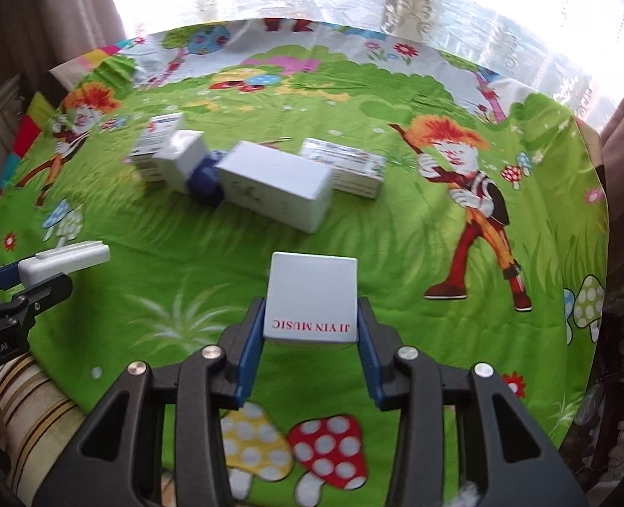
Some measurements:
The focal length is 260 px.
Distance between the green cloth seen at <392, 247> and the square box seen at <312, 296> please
Roughly 0.111 metres.
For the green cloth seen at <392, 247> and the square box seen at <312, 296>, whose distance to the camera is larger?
The green cloth.
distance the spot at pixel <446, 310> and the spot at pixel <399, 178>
Roughly 0.130 metres.
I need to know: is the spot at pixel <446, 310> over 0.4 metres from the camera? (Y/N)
N.
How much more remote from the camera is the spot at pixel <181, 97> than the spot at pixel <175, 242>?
Roughly 0.113 metres.
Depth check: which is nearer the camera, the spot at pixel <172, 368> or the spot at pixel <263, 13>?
The spot at pixel <172, 368>.
